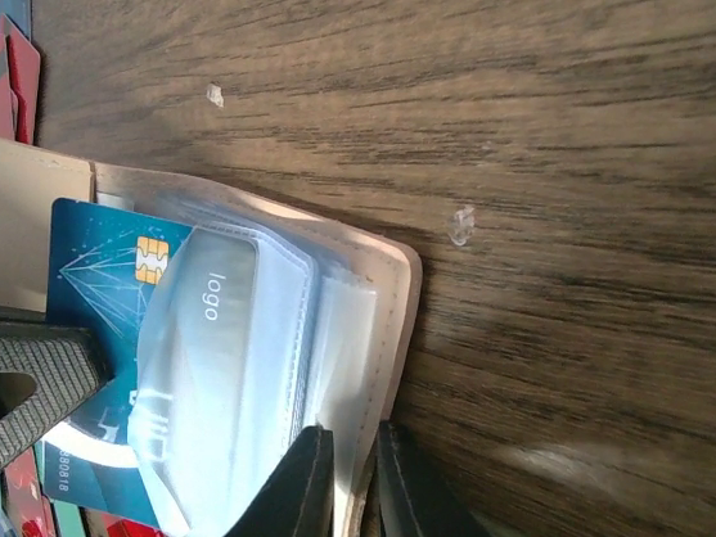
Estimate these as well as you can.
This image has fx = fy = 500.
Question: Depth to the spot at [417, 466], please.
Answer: That's 7.3 centimeters.

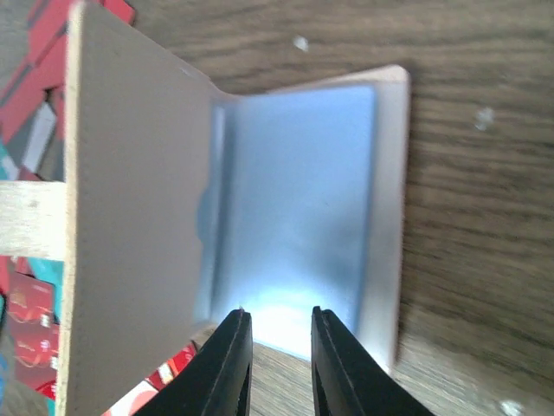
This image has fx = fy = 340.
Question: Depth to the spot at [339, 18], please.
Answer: That's 13.0 centimeters.

